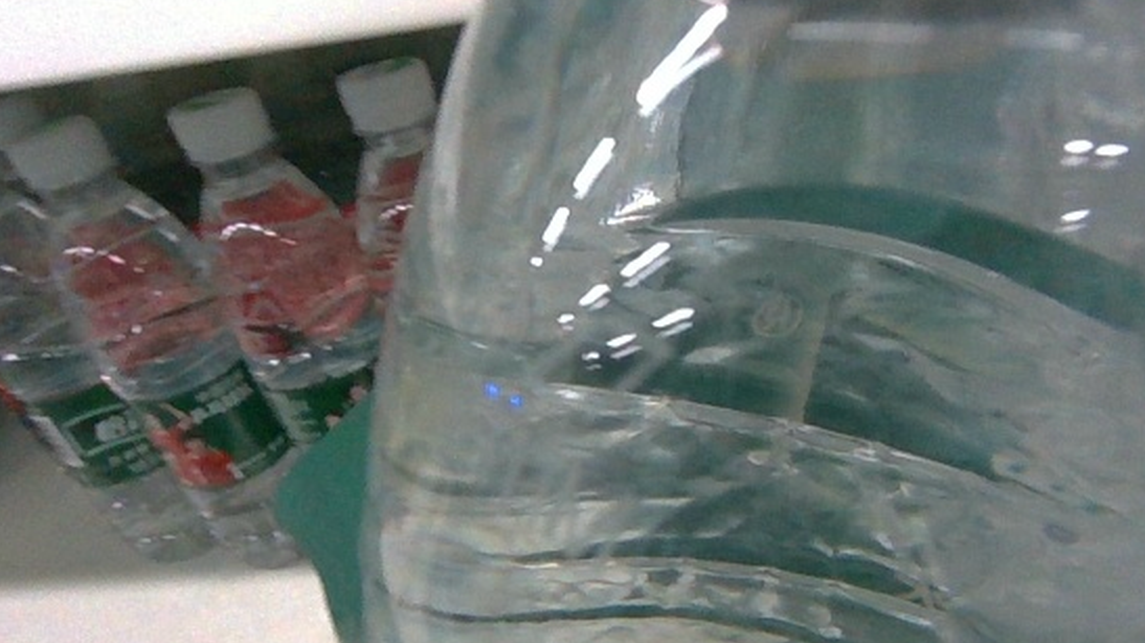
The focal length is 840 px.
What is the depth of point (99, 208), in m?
0.33
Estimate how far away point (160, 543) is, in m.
0.44
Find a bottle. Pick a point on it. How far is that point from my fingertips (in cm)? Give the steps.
Where the fingertips would meet: pixel (717, 586), depth ~ 10.1 cm
Bottle: pixel (132, 271), depth ~ 33.5 cm
Ahead = object depth - fingertip depth = 33.5 - 10.1 = 23.4 cm
Right of the fingertips ~ -21.5 cm
Down from the fingertips ~ -7.4 cm
Total distance = sqrt(ahead**2 + right**2 + down**2) = sqrt(23.4**2 + (-21.5)**2 + (-7.4)**2) = 32.6 cm
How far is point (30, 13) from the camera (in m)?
0.15
